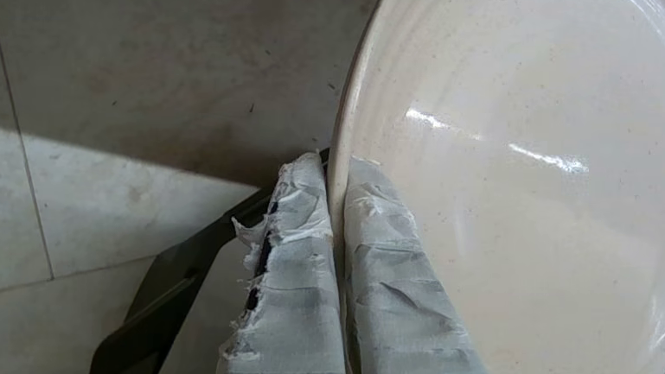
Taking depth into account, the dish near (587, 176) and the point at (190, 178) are 55cm apart.
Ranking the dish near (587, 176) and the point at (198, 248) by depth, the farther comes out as the point at (198, 248).
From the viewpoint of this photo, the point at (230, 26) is 67cm away.
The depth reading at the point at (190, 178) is 67cm.
